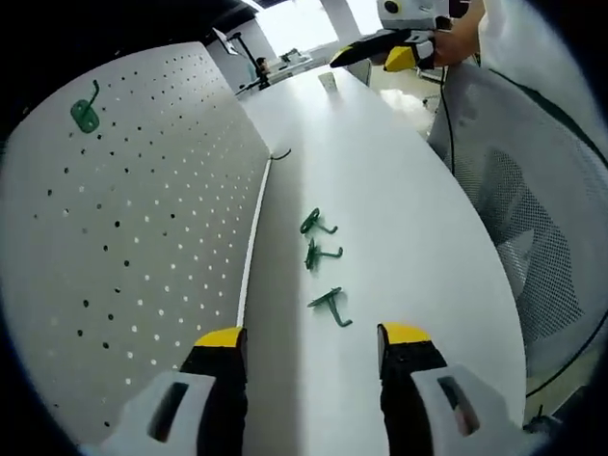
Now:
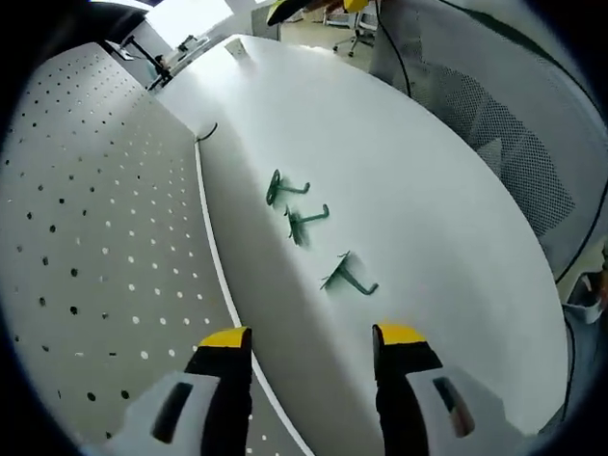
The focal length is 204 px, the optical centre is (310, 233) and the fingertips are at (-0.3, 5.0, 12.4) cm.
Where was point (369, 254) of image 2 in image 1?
[356, 295]
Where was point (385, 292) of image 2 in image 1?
[355, 330]
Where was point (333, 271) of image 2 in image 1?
[322, 297]
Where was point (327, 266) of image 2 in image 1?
[321, 293]
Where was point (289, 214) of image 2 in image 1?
[313, 245]
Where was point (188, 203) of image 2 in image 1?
[244, 208]
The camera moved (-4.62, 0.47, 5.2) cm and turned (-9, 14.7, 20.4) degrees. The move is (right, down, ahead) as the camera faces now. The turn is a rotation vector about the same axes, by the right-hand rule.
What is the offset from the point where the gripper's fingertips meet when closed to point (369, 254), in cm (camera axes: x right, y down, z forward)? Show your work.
Match in image 1: (356, 295)
Lens distortion: small
With the camera's turn undone = (356, 295) rotated by (9, -14.7, -20.4) degrees = (315, 251)
Disparity in x = 315 - 369 = -54 px
Pixels from centre = 315 - 310 = 5 px
Depth = (focal length * move right - pixels from centre * move ahead) / disparity = (204 * (-4.62) - 5 * 5.2) / (-54) = (-942.48 - 26) / (-54) = -968.48 / (-54) = 17.9 cm
Right of the camera = (x - centre x) * depth / focal length = (369 - 310) * 17.9 / 204 = 5.2 cm
Down from the camera = (y - centre y) * depth / focal length = (254 - 233) * 17.9 / 204 = 1.8 cm
From the fingertips = (right, down, depth) - fingertips = (5.2, 1.8, 17.9) - (-0.3, 5.0, 12.4) = (5.5, -3.2, 5.5) cm
Between the fingers? no
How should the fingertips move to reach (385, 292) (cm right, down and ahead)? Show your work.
Match in image 1: (355, 330)
Lens distortion: small
With the camera's turn undone = (355, 330) rotated by (9, -14.7, -20.4) degrees = (325, 280)
Disparity in x = 325 - 385 = -60 px
Pixels from centre = 325 - 310 = 15 px
Depth = (focal length * move right - pixels from centre * move ahead) / disparity = (204 * (-4.62) - 15 * 5.2) / (-60) = (-942.48 - 78) / (-60) = -1020.48 / (-60) = 17.0 cm
Right of the camera: about 6.8 cm
Down from the camera: about 5.3 cm
From the fingertips = (right, down, depth) - fingertips = (6.8, 5.3, 17.0) - (-0.3, 5.0, 12.4) = (7.1, 0.3, 4.6) cm
Between the fingers? no
